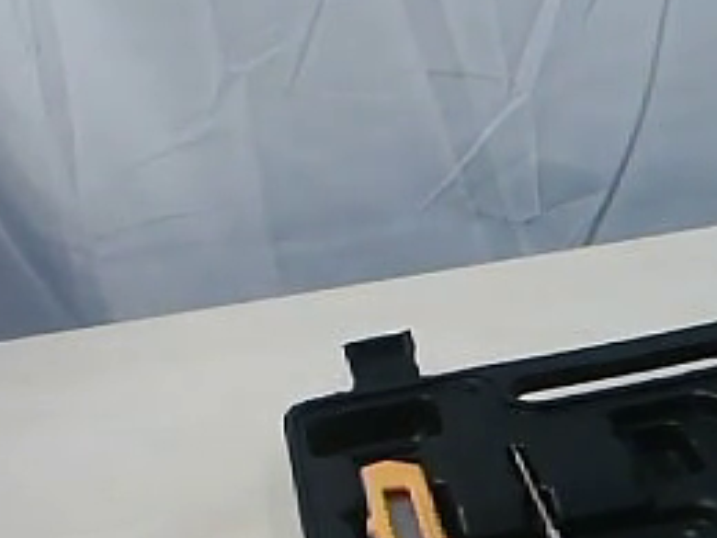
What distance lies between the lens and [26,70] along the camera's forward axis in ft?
2.251

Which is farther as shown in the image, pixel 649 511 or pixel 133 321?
pixel 133 321

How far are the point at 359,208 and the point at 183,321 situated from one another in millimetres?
121

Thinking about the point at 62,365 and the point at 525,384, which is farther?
the point at 62,365

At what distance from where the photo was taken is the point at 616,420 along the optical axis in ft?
1.673

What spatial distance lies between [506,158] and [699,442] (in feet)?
0.902

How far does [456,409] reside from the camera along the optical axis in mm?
519

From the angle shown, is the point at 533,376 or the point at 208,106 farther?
the point at 208,106

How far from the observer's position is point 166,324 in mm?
689

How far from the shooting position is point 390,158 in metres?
0.730

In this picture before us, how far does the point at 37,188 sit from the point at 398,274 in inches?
7.94

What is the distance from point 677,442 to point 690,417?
0.048 ft

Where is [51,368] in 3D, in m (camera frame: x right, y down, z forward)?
(-0.149, 0.048, 0.660)

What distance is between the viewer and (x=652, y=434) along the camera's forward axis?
19.87 inches

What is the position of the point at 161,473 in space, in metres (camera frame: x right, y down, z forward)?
(-0.082, 0.085, 0.565)

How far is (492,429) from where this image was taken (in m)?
0.503

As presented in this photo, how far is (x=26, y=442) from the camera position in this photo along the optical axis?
600mm

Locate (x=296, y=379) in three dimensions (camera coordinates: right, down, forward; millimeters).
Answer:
(-28, 51, 621)

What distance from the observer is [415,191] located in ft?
2.436

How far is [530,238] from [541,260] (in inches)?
2.78

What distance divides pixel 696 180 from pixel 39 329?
37.8 cm
